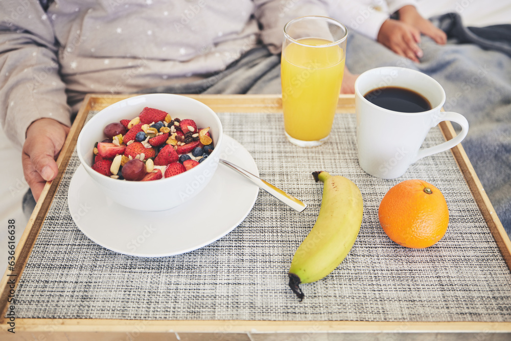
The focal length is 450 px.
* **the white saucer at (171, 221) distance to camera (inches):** 18
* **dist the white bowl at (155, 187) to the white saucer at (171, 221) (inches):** 2
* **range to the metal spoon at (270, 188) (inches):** 19
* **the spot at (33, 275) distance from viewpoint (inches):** 17
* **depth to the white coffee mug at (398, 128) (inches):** 19
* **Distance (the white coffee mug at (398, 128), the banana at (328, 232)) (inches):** 5
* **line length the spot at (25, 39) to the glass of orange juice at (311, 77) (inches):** 17
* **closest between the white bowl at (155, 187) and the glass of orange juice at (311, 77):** white bowl
